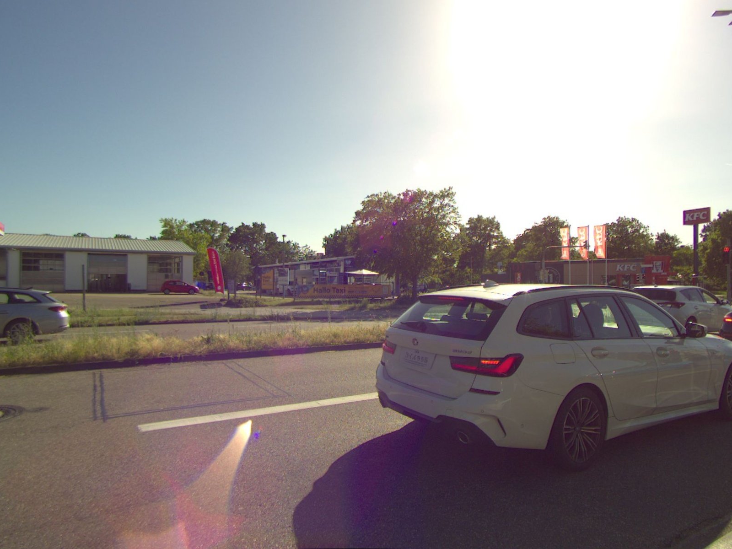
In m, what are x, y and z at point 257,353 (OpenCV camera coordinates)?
(-2.09, 1.47, 8.65)

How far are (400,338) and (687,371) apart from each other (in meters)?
3.04

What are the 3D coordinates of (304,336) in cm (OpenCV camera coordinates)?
(-131, 127, 962)

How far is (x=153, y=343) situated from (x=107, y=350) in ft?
2.39

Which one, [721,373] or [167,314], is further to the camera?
[167,314]

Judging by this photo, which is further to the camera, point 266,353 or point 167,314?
point 167,314

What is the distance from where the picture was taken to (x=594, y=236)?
188 ft

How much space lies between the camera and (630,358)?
13.3ft

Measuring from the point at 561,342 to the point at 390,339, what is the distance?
4.70 feet

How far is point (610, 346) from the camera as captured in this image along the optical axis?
155 inches

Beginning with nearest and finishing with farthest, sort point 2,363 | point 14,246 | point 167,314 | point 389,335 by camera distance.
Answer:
point 389,335, point 2,363, point 167,314, point 14,246

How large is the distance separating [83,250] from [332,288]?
31.5m

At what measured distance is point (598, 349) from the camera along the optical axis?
385 cm

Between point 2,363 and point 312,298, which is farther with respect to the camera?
point 312,298

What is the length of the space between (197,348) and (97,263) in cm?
4913

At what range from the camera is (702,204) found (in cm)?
7974

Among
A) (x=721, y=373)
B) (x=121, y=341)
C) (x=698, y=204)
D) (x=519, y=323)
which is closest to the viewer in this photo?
(x=519, y=323)

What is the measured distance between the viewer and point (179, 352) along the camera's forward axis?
7.91m

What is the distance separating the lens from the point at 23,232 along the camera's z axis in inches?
2046

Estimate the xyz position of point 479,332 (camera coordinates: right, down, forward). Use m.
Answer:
(0.87, 0.42, 3.47)

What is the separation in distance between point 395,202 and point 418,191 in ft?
13.8

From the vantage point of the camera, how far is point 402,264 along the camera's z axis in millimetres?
30542

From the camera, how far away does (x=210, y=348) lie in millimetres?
8401
